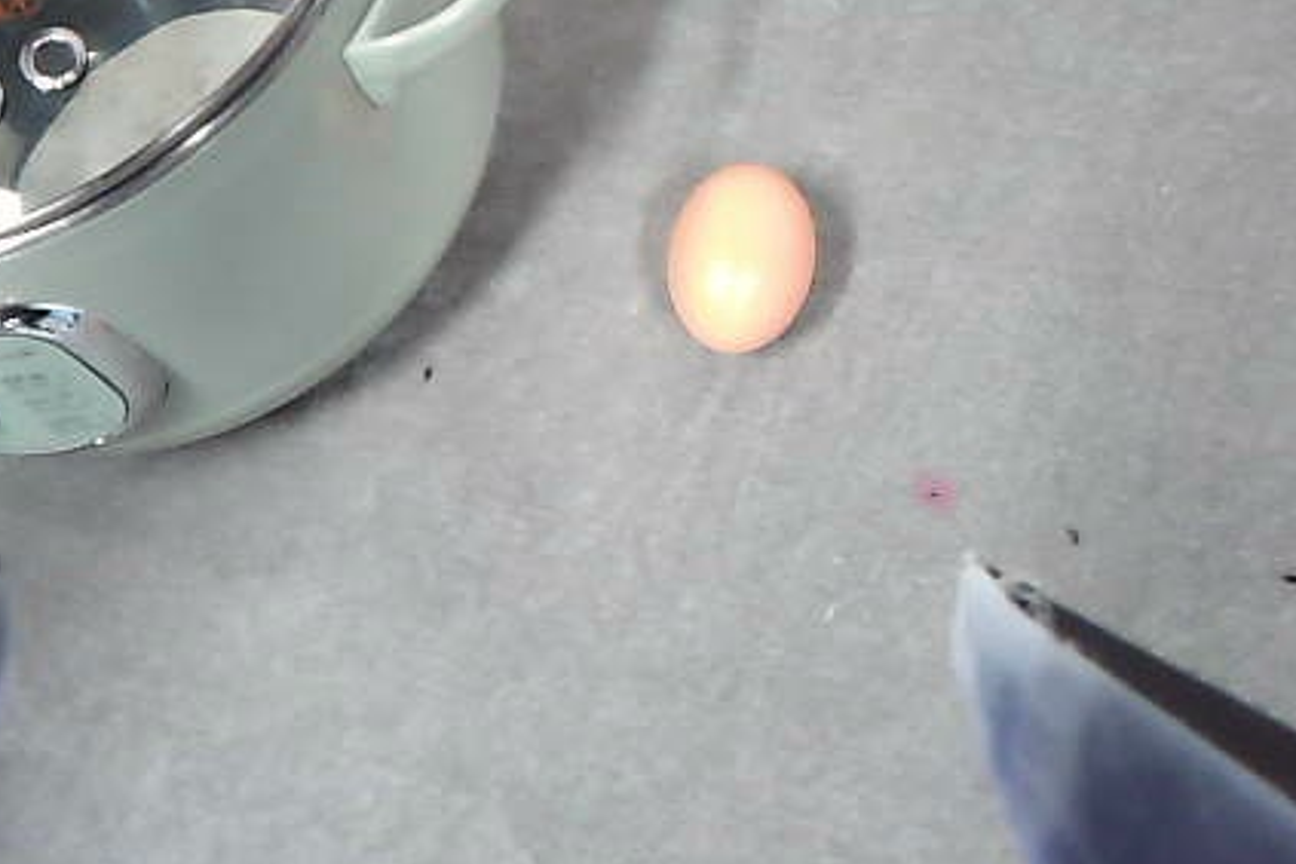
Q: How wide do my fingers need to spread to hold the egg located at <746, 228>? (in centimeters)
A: I'd put it at 4 centimeters.
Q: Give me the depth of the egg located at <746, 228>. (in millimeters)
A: The depth is 395 millimeters.
